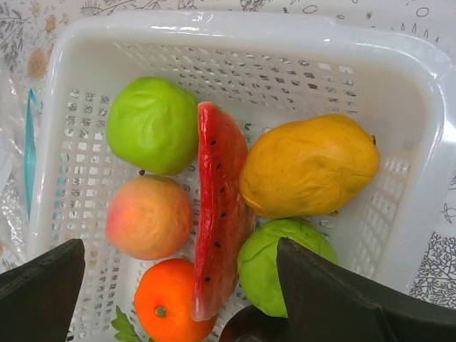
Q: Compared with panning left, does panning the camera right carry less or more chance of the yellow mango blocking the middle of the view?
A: More.
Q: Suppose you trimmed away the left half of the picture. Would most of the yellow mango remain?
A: Yes.
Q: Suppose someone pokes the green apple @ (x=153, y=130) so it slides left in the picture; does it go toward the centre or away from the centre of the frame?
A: Away from the centre.
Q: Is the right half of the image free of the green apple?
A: Yes.
